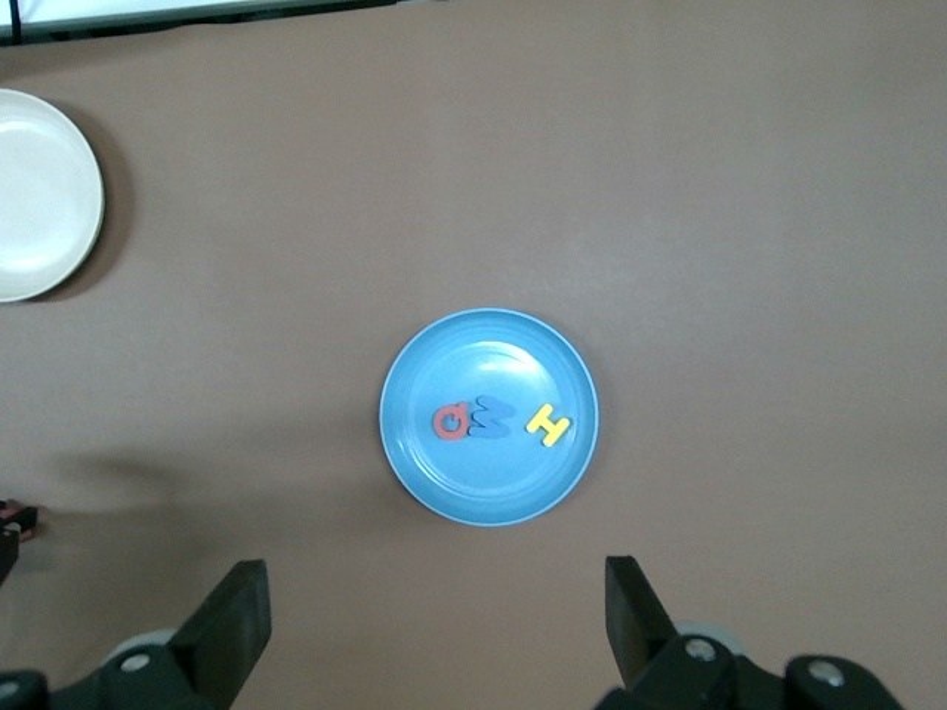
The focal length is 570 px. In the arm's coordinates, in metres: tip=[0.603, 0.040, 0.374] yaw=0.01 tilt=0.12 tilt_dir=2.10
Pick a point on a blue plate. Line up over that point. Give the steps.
Blue plate: at (489, 395)
Going straight down, the gripper lands at: (486, 417)
Error right in the image ≈ 0.003 m
Error up in the image ≈ 0.020 m
Image right, in the arm's axes = (cos(yaw), sin(yaw)) = (cos(0.01), sin(0.01)) = (1.000, 0.010)
Image up, in the arm's axes = (-sin(yaw), cos(yaw)) = (-0.010, 1.000)
Move = error right × image right + error up × image up = 0.003 × (1.000, 0.010) + 0.020 × (-0.010, 1.000) = (0.003, 0.020) m
Goal = tip + move = (0.603, 0.040) + (0.003, 0.020) = (0.606, 0.060) m
Length of the move = √(0.003² + 0.020²) = 0.02022 m
Lined up before moving (within 0.02 m)? 0.02022 ≥ 0.02, so no
